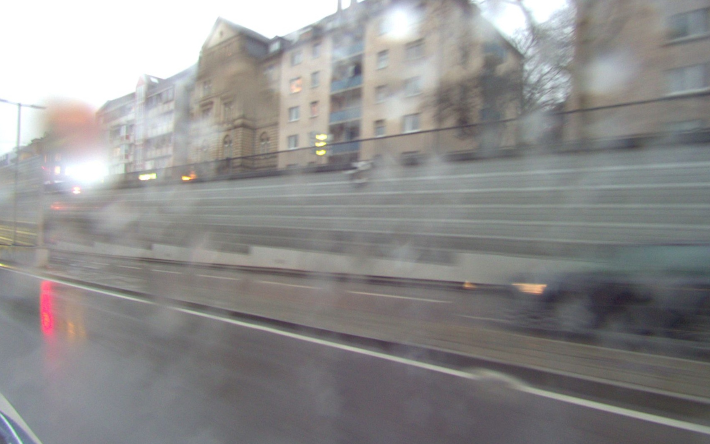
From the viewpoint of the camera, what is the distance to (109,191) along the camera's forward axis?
117 feet

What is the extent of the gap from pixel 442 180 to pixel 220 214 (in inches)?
570

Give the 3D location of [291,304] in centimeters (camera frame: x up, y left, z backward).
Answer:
(-379, 303, -1978)

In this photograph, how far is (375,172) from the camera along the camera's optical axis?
16947 millimetres

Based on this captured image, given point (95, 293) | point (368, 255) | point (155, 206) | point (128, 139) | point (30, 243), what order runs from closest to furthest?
1. point (95, 293)
2. point (368, 255)
3. point (30, 243)
4. point (155, 206)
5. point (128, 139)

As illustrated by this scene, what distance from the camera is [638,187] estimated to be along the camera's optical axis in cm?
1123

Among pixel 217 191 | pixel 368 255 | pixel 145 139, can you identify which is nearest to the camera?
pixel 368 255

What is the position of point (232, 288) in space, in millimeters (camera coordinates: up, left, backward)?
(-3605, 6845, -23267)

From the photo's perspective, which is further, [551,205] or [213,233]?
[213,233]

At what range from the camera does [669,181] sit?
35.4ft

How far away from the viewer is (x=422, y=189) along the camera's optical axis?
15521 millimetres

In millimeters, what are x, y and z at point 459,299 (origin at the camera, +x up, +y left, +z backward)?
(-2574, -3552, -14283)

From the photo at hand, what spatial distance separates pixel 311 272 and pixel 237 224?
641cm

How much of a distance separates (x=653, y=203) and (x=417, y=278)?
7.46 metres

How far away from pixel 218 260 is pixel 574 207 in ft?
61.9

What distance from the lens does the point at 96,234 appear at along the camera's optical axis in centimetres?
3760

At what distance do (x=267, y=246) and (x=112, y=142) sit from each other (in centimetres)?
6359

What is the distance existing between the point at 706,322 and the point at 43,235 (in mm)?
23004

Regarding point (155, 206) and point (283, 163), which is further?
point (283, 163)

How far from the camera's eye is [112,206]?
35.4 metres

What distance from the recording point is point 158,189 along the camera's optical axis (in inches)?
1170

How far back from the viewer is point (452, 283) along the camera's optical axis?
14.6 meters

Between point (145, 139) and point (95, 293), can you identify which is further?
point (145, 139)
